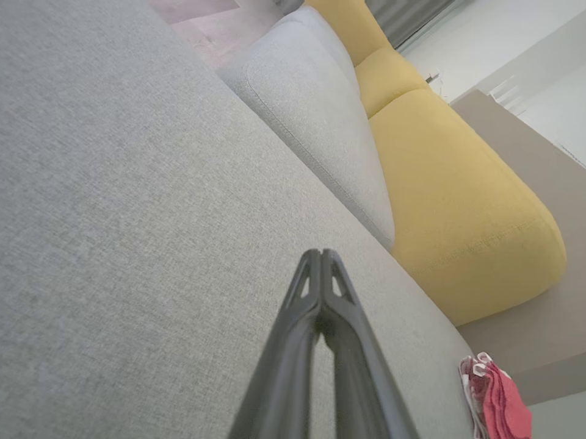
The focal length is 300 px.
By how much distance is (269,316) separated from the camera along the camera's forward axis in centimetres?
21.2

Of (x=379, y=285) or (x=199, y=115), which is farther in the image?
(x=379, y=285)

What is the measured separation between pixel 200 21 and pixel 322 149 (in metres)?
1.17

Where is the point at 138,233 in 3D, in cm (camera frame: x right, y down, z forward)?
(-8.7, 0.8, 17.5)

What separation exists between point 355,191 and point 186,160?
1.585ft

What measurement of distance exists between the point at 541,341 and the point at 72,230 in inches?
37.46

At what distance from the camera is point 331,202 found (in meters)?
0.43

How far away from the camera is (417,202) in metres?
0.87

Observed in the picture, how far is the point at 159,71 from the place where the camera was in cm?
27.9

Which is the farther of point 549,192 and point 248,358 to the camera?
point 549,192

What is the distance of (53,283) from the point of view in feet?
0.44

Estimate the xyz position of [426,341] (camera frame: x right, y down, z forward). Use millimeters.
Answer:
(189, 174, 401)

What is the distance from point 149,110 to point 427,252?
27.11 inches

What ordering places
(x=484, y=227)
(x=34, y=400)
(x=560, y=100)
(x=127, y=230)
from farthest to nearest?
(x=560, y=100)
(x=484, y=227)
(x=127, y=230)
(x=34, y=400)

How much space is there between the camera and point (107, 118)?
0.666 feet

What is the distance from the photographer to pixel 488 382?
0.40m

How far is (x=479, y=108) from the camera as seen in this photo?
1513 mm

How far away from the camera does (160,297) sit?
0.542 ft

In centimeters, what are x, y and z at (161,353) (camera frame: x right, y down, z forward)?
(-6.6, 6.8, 15.2)

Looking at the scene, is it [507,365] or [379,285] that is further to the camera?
[507,365]

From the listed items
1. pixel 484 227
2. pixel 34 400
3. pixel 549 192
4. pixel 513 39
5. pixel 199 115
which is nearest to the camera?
pixel 34 400

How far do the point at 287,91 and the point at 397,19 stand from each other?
3.32 metres

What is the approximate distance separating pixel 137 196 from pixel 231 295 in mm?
84
